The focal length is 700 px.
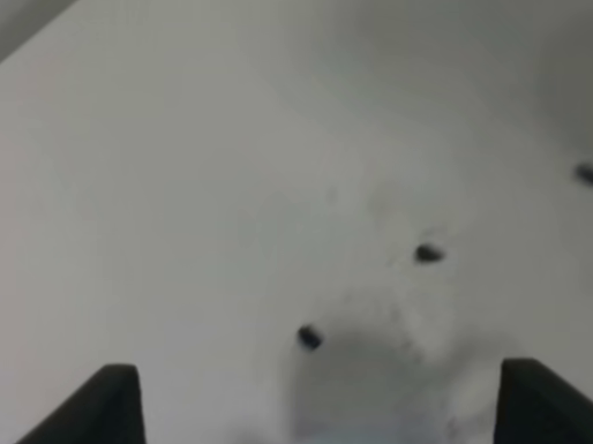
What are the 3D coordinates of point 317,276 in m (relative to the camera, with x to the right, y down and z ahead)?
(0.009, 0.023, 0.301)

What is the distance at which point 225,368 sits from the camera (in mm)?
322

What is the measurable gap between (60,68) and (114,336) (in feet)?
0.46

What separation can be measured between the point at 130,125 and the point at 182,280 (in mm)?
82

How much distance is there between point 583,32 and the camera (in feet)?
0.83

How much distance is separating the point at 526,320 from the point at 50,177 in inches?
9.75

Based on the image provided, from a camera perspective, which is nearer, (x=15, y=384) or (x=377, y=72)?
(x=377, y=72)

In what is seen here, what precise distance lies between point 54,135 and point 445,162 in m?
0.21

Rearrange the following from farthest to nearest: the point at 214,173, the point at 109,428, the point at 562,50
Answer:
the point at 214,173 → the point at 562,50 → the point at 109,428

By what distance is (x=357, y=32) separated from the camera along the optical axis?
0.29 meters

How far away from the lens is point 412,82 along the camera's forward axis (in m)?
0.28

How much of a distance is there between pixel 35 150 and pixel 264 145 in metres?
0.14

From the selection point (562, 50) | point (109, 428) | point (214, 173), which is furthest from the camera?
point (214, 173)

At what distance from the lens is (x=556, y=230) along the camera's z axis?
25.7 centimetres

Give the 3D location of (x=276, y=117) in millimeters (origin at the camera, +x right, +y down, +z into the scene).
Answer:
(-9, -47, 311)

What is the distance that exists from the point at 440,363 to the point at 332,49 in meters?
0.14

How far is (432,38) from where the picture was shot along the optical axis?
11.00 inches

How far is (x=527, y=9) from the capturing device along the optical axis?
0.863ft

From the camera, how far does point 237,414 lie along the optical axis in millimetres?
319

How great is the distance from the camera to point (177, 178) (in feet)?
1.10

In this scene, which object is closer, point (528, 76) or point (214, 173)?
point (528, 76)

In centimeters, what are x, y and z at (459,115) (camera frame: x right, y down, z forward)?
(6.4, -4.2, 27.4)
